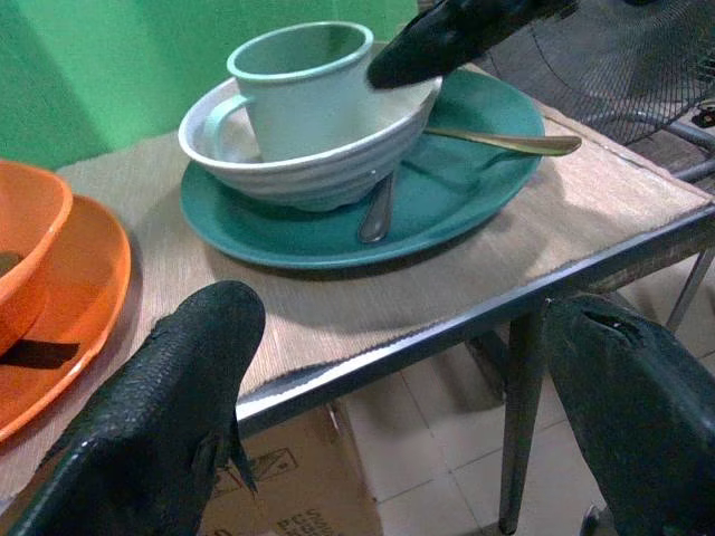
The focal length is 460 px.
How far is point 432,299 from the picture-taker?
225mm

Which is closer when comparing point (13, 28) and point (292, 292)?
point (292, 292)

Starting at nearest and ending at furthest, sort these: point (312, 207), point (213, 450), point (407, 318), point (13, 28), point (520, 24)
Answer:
point (213, 450)
point (520, 24)
point (407, 318)
point (312, 207)
point (13, 28)

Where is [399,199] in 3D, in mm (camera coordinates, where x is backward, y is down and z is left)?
(-276, -42, -23)

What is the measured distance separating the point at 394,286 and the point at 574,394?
15.1 cm

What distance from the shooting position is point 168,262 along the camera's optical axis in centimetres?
27.9

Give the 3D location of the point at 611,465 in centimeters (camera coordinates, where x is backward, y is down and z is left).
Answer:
(-7.4, 3.2, -4.1)

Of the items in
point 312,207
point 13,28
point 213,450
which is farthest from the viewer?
point 13,28

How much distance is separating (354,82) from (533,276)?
13.3cm

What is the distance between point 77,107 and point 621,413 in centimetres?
45.6

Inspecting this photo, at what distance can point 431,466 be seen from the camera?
0.807 metres

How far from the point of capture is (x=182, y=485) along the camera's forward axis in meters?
0.065

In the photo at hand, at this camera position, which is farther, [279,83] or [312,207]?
[312,207]

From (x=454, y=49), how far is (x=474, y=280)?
0.107m

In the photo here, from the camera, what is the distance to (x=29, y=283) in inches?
8.89

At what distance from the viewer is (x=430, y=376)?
2.913ft

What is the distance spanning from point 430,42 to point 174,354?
6.51 inches

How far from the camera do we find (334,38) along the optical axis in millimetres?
266

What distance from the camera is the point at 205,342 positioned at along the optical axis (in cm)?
7.2

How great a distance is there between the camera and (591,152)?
286 mm

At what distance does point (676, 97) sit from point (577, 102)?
0.158 meters

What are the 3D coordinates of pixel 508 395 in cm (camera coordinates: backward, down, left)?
(-45.3, 12.8, -14.7)

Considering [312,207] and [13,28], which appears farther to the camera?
[13,28]
